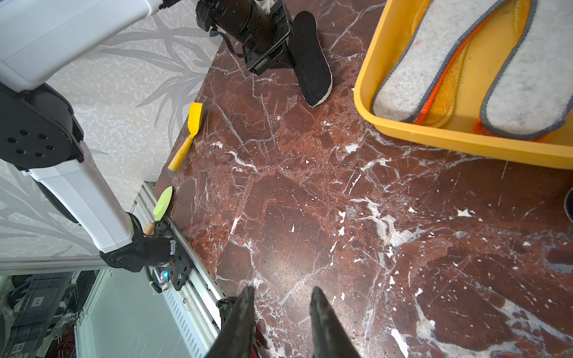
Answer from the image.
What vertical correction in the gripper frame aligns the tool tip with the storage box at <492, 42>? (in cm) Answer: Up 11.8 cm
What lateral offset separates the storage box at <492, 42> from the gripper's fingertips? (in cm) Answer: Right 26.0 cm
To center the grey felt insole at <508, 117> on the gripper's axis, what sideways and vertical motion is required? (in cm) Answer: Right 23.4 cm / up 4.9 cm
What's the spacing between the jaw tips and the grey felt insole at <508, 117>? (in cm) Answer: 28.4 cm
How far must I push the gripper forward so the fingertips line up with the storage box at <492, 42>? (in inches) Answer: 9.1 in
